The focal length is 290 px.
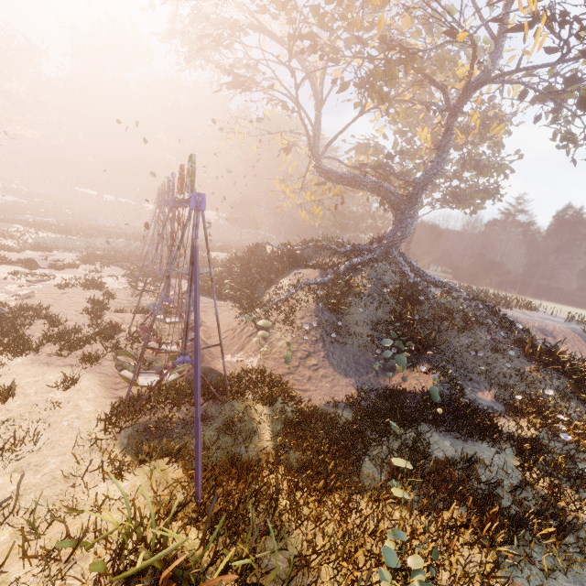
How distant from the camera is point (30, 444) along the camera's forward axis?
6672mm

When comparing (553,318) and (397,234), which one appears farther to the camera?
(553,318)

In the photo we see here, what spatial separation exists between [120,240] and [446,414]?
37.5 m

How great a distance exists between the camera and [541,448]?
8938 millimetres

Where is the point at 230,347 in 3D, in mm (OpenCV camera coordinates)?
(-3161, 2745, 14766)

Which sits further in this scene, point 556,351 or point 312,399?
point 556,351

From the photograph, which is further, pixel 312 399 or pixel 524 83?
pixel 524 83

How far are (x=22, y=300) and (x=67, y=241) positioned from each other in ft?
62.2

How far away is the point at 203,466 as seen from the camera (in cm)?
676

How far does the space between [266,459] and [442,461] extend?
4987 millimetres

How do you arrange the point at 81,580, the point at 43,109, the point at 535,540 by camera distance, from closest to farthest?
the point at 81,580
the point at 535,540
the point at 43,109

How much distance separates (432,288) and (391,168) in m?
13.1

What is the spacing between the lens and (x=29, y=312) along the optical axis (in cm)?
1360

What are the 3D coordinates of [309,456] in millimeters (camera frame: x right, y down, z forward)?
(455, 4637, 8312)

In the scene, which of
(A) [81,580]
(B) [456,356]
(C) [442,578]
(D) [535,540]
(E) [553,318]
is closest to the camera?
(A) [81,580]

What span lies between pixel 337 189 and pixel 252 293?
17.0 m

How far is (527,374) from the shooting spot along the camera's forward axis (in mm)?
13242

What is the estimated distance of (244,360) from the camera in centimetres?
1362

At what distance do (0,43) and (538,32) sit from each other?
79.0 m

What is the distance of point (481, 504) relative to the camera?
22.4 ft

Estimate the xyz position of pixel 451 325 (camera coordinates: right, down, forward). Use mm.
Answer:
(7980, 1633, 14719)

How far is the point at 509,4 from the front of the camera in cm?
1731

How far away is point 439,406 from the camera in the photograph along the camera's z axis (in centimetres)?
1102
